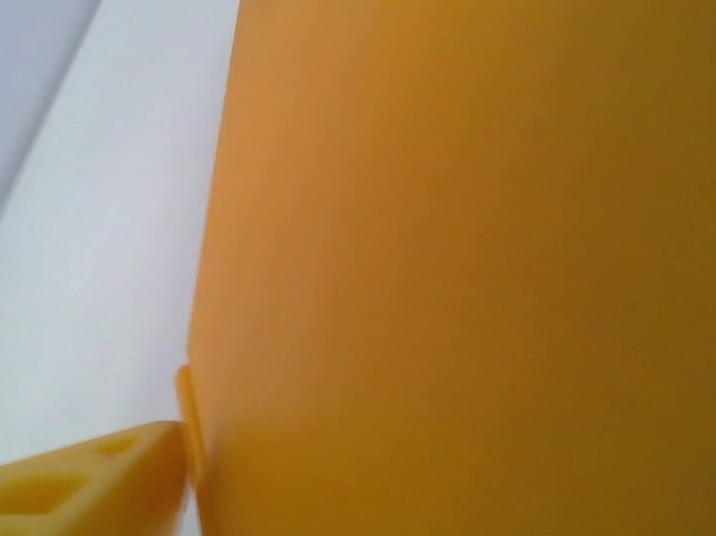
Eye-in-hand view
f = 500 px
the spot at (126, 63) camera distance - 43.1cm
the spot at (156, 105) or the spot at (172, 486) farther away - the spot at (156, 105)
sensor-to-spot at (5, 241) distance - 43.6cm
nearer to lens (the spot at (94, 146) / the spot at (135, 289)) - the spot at (135, 289)
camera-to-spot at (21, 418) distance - 36.8cm
